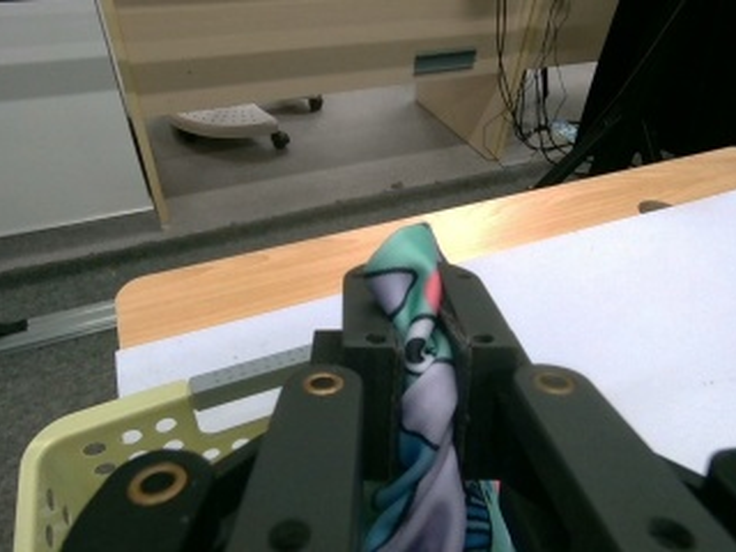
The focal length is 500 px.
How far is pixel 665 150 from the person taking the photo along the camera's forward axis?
57.57 inches

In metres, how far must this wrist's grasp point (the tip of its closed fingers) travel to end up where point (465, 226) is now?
0.40

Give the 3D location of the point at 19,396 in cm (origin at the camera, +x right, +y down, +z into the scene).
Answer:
(-70.0, 24.3, 97.6)

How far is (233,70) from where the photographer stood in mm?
1249

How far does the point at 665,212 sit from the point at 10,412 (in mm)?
1142

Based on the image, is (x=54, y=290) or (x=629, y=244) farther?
(x=54, y=290)

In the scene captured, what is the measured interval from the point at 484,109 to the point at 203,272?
152.7cm

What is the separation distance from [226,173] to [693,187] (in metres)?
1.36

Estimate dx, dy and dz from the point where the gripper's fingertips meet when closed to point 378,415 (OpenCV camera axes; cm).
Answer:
(-0.5, 1.5, -3.3)

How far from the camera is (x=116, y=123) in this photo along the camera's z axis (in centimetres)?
117.0

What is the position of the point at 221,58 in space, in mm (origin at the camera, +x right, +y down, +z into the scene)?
(-362, -537, 1220)

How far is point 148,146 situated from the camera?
1.25 meters

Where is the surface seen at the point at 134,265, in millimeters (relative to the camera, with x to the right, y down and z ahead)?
(-608, -27, 1280)

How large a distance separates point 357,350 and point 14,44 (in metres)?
1.25

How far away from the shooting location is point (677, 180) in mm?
600

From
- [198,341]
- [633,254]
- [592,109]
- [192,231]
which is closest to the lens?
[198,341]

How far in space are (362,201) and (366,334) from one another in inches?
58.84

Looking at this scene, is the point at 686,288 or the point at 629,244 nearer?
the point at 686,288

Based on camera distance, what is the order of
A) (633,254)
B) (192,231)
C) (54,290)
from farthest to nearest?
(192,231), (54,290), (633,254)

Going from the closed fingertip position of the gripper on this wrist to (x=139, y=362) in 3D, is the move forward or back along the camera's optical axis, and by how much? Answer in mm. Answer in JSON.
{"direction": "forward", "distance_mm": 213}

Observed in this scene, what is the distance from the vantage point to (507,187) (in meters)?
1.67

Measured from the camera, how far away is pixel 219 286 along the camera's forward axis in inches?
16.36

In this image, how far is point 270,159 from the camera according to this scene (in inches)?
67.31

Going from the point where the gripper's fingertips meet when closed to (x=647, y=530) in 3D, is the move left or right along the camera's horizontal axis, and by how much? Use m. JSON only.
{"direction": "right", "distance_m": 0.020}

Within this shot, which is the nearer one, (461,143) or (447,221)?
(447,221)

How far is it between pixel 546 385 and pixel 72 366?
46.42 inches

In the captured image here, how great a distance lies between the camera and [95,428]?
0.21m
